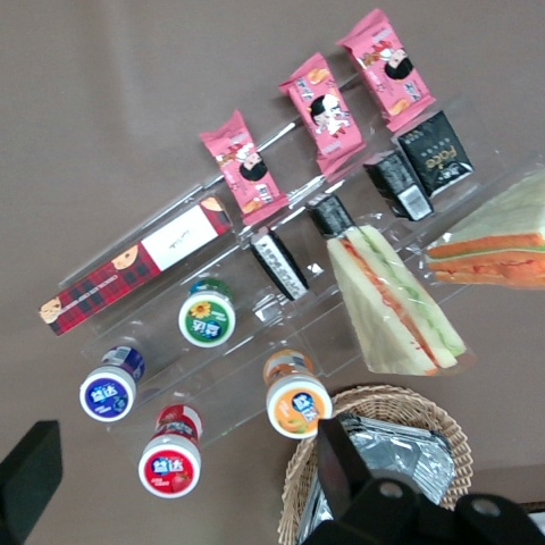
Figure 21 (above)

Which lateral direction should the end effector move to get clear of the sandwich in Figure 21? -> left
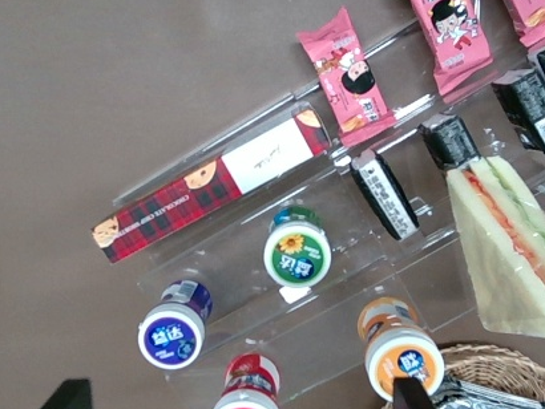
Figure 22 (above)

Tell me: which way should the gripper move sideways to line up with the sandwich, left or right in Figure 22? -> right
